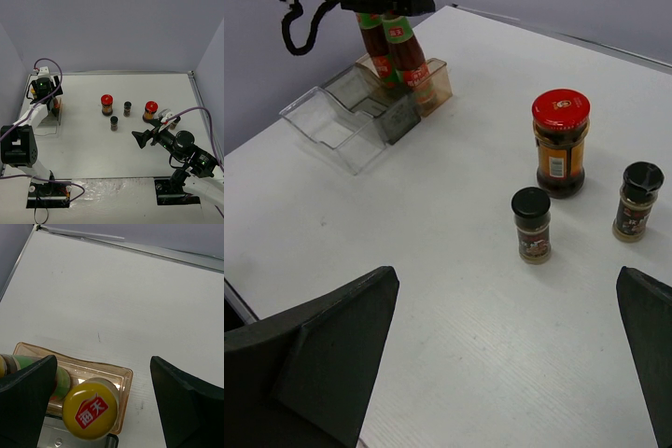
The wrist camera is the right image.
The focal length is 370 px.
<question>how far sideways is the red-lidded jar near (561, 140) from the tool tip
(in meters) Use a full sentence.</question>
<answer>The left/right displacement of the red-lidded jar near (561, 140) relative to the tool tip is 0.062 meters right.</answer>
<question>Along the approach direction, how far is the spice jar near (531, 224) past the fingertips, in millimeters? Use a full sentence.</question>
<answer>The forward distance from the fingertips along the approach axis to the spice jar near (531, 224) is 167 millimeters.</answer>
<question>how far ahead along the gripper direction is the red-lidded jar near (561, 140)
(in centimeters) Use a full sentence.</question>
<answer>Only counting the approach direction, the red-lidded jar near (561, 140) is forward of the fingertip plane by 26.0 centimeters.</answer>
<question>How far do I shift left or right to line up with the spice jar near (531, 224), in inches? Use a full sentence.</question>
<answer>The side offset from the fingertips to the spice jar near (531, 224) works out to 1.0 inches right.</answer>
